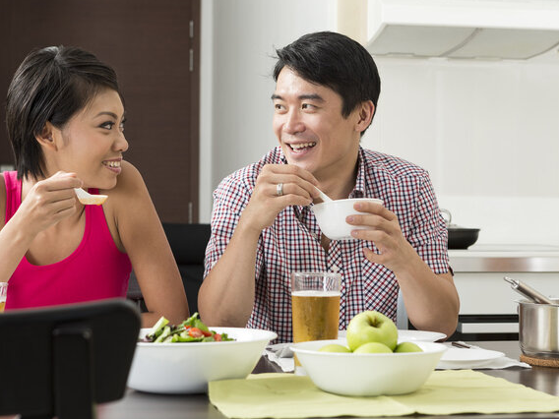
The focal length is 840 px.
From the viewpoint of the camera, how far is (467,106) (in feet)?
11.3

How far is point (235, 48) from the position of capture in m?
4.64

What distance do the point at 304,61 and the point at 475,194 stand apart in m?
1.79

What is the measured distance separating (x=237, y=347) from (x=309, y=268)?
79 cm

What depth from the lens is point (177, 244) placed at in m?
2.33

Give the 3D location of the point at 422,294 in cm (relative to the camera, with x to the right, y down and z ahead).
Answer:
(28, 16, 163)

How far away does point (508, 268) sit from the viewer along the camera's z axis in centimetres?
277

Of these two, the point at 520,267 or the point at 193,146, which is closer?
the point at 520,267

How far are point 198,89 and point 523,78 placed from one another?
2661mm

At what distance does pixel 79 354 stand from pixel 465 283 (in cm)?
230

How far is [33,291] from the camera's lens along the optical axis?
5.66ft

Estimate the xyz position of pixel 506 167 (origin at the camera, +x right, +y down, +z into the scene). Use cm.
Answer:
(93, -17, 347)

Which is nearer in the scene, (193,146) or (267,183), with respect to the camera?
(267,183)

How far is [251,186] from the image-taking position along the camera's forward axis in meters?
1.88

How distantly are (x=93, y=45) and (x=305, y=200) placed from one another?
429cm

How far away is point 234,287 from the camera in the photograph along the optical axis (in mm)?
1662

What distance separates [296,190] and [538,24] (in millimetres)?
1801

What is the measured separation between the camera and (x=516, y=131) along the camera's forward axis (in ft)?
11.4

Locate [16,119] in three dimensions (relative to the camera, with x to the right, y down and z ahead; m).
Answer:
(-0.55, -0.19, 1.73)

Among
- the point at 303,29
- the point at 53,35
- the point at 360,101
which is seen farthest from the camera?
the point at 53,35

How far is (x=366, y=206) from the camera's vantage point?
1424mm

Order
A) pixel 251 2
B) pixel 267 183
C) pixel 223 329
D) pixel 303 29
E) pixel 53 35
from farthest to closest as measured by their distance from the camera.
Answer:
pixel 53 35, pixel 251 2, pixel 303 29, pixel 267 183, pixel 223 329

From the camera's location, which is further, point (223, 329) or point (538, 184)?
point (538, 184)
